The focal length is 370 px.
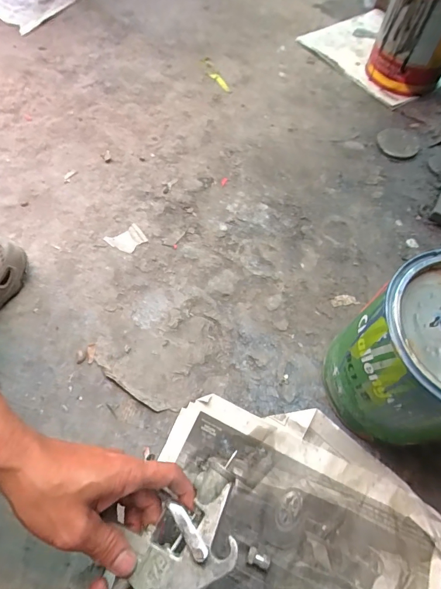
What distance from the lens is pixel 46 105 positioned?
0.731 metres

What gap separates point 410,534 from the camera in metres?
0.412

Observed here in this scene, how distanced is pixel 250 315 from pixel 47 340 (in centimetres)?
28.7

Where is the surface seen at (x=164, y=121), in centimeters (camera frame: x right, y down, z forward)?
(-11.1, -34.4, 73.7)

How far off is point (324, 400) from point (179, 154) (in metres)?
0.500

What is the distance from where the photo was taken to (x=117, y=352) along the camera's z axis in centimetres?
50.7

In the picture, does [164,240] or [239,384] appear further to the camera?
[164,240]

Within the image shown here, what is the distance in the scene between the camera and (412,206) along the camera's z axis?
66.2cm

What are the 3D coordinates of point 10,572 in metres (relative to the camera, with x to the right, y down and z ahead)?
(-0.223, 0.295, 0.394)

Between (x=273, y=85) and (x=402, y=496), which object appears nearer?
(x=402, y=496)

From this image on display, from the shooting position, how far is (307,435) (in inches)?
18.27

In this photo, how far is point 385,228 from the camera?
64.4cm

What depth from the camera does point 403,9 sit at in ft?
2.015

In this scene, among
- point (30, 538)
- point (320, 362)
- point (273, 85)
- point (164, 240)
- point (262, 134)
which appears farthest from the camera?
point (273, 85)

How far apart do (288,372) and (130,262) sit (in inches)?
11.40

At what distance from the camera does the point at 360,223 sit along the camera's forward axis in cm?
64.8

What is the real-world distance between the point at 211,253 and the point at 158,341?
16.6 cm

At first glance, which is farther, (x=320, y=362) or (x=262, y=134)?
(x=262, y=134)

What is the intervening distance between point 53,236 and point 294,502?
0.512 metres

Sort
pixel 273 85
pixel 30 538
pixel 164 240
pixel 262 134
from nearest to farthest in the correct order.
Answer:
pixel 30 538 < pixel 164 240 < pixel 262 134 < pixel 273 85

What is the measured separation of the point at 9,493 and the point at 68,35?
948 mm

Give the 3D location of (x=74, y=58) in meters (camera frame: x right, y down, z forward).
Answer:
(-0.317, -0.513, 0.804)

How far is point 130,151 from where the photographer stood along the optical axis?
0.685 metres
